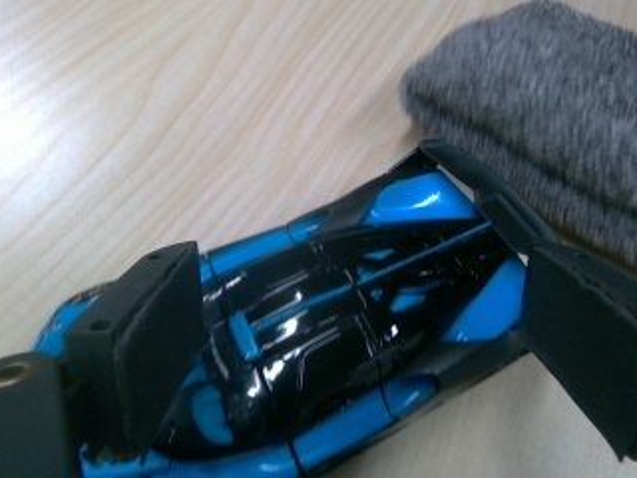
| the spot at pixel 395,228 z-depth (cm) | 12.6 |
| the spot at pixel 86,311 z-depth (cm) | 7.1 |
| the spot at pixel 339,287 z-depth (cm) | 10.8 |
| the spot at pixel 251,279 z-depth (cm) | 11.2 |
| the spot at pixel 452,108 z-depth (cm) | 16.1 |
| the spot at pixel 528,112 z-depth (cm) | 14.8 |
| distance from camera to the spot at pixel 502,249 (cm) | 12.4 |
